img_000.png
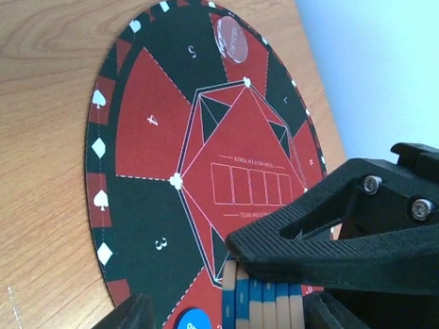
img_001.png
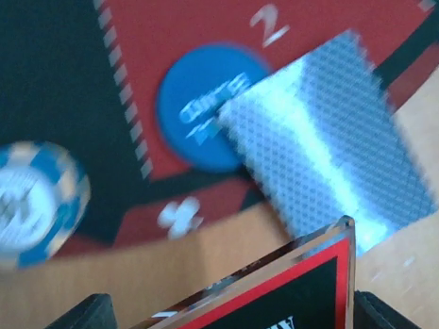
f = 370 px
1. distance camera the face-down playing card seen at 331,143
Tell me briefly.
About 15.0 centimetres from the camera.
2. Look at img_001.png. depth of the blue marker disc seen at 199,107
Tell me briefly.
Estimated at 14.6 centimetres.
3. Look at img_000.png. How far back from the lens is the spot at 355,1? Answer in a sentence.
The depth is 71.5 centimetres.
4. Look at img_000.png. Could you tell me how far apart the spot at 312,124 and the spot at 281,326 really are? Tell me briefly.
Best guess: 60.8 centimetres.
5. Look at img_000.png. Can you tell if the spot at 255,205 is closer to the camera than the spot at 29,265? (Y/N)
N
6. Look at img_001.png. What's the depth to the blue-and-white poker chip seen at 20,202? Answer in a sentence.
I'd say 12.3 centimetres.
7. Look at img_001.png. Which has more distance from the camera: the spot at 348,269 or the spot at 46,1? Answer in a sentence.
The spot at 46,1 is further away.
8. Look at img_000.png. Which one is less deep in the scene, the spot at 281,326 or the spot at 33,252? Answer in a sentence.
I'd say the spot at 281,326.
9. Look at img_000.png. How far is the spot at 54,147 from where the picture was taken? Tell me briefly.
26.9 centimetres.
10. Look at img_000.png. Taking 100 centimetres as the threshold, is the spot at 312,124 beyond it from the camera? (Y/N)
N
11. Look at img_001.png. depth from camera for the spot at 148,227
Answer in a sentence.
It's about 14.6 centimetres away.
